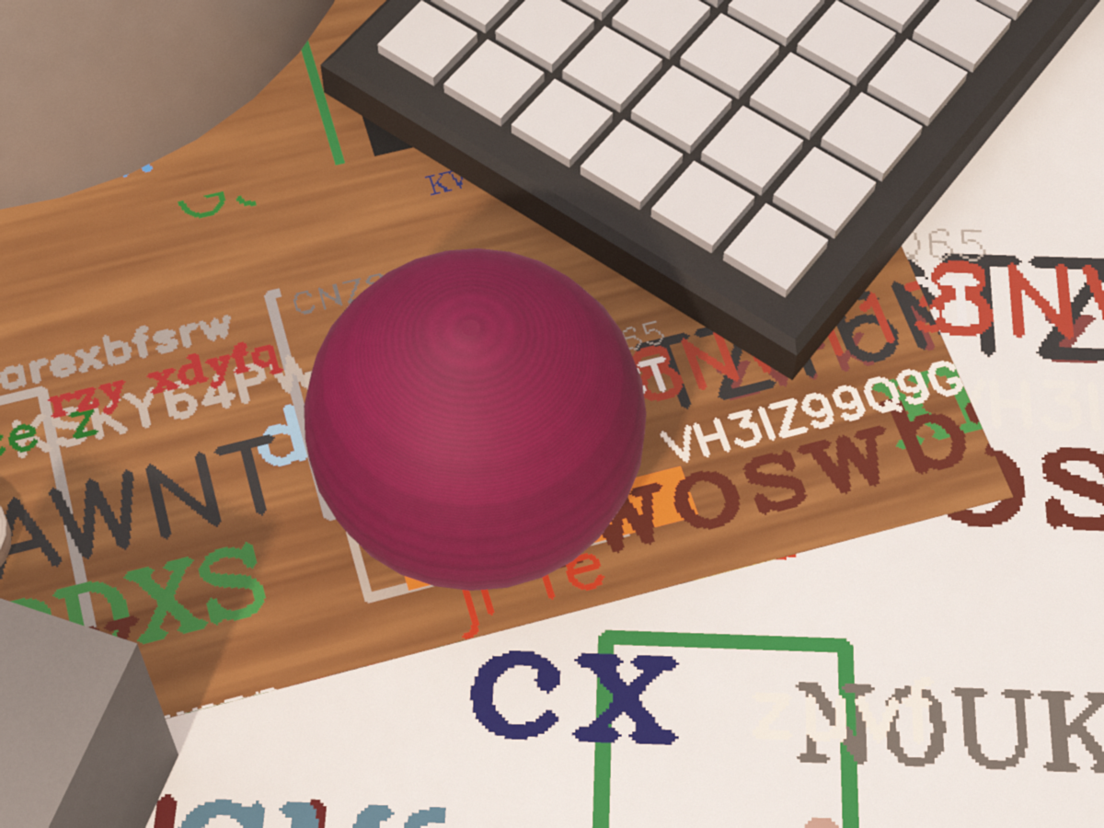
The camera is separated from the ball near [475, 419] by 41 centimetres.
Looking through the camera, point [686, 175] is about 49 centimetres away.
The camera sees point [424, 380] at a depth of 41 centimetres.
The camera's distance to point [581, 63] comes out to 51 centimetres.
Point [534, 538] appears at a camera distance of 42 centimetres.
